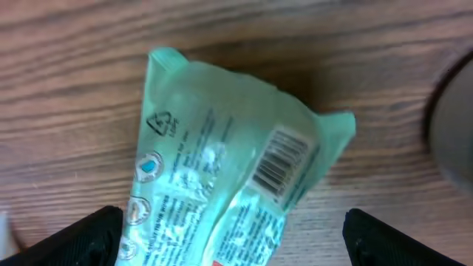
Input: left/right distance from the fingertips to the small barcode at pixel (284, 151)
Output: Roughly 0.7 inches right.
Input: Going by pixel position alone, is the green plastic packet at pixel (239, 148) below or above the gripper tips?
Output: The green plastic packet at pixel (239, 148) appears above the gripper tips in the camera image.
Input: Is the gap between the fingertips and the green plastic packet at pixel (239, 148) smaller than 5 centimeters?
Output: Yes
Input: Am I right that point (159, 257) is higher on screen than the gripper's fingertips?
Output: No.
